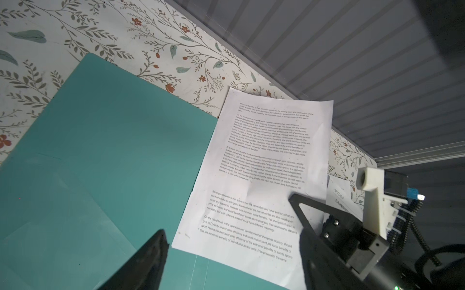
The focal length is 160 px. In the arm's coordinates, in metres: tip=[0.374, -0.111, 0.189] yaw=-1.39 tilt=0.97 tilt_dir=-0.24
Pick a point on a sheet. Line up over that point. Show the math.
Sheet: at (264, 163)
Where the gripper would land: (168, 226)
Offset right in the picture ~ 0.147 m
Offset up in the picture ~ 0.096 m
Picture right, in the arm's axes = (cos(yaw), sin(yaw)) = (cos(-1.39), sin(-1.39)) = (0.180, -0.984)
Picture up, in the arm's axes = (-sin(yaw), cos(yaw)) = (0.984, 0.180)
Move = offset right * picture right + offset up * picture up = 0.147 * (0.180, -0.984) + 0.096 * (0.984, 0.180) = (0.121, -0.127) m
New position = tip + move = (0.374, -0.111) + (0.121, -0.127) = (0.495, -0.238) m
Length of the move = sqrt(0.121**2 + (-0.127)**2) = 0.175 m
Lined up already (within 0.02 m)? 0.175 >= 0.02, so no
